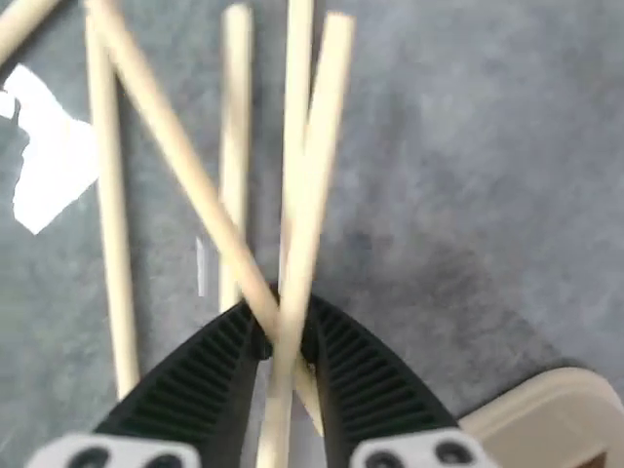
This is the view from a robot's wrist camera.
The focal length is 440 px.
true distance point <398, 246> to point <421, 143> (centimeters): 2.8
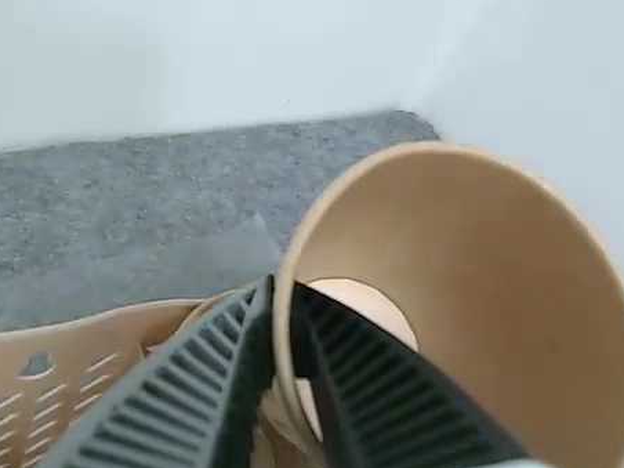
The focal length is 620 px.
true distance point <106, 11> to the paper cup at <475, 282> (centimeters): 33.9
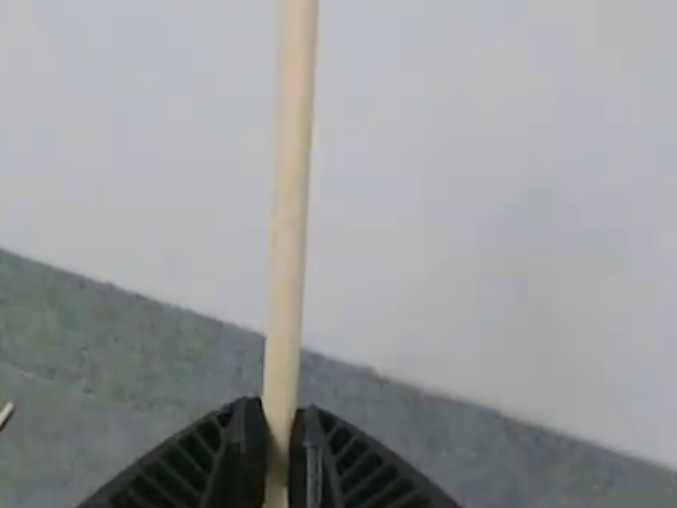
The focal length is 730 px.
true distance point <409, 169> to point <67, 241> (centimeters): 28.2
